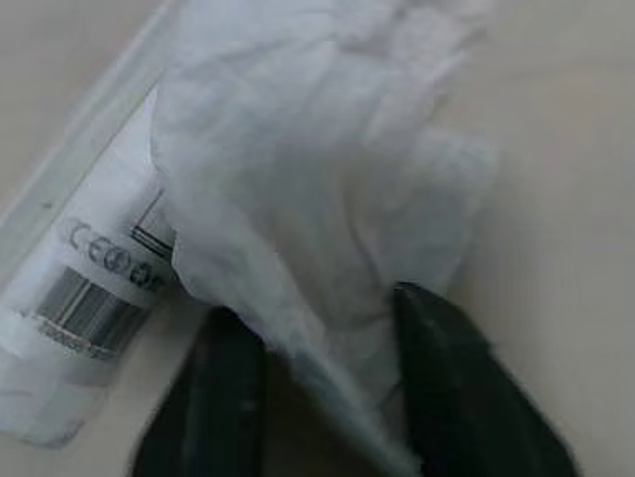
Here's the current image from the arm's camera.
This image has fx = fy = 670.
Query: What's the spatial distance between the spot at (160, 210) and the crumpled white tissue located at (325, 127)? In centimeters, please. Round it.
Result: ~3cm
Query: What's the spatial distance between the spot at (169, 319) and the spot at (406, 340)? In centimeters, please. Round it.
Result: ~4cm
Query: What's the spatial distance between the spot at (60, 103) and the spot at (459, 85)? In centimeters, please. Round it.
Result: ~7cm
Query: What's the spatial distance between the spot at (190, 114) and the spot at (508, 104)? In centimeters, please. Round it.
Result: ~5cm
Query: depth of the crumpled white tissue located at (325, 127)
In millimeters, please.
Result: ~97mm
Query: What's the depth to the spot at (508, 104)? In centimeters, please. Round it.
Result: ~11cm
